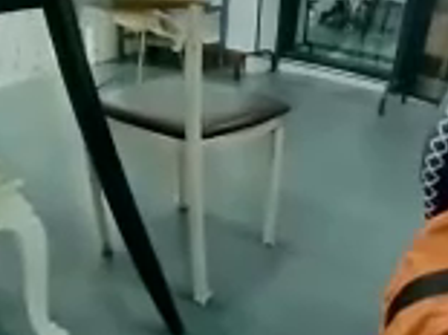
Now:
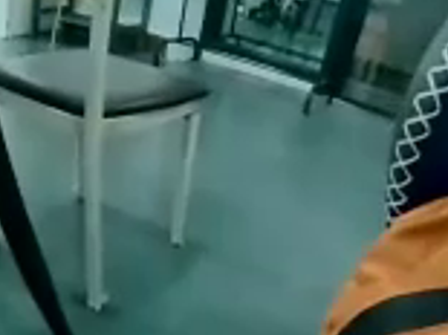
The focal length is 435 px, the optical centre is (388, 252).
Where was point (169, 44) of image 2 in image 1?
[247, 58]
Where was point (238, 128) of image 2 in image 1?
[317, 133]
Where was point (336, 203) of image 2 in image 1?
[409, 197]
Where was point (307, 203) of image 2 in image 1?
[386, 201]
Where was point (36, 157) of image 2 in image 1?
[144, 176]
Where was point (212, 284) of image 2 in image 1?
[302, 278]
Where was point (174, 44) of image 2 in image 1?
[252, 57]
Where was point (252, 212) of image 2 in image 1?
[336, 211]
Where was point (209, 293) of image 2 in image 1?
[300, 286]
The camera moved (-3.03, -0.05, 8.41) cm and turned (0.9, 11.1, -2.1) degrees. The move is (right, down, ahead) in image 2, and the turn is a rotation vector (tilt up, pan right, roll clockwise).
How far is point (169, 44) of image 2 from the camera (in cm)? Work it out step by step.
Match in image 1: (247, 58)
Lens distortion: too large to triangulate
Depth ≈ 253.5 cm
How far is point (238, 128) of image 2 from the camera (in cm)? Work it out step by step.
Match in image 1: (317, 133)
Lens distortion: too large to triangulate
Depth ≈ 191.7 cm
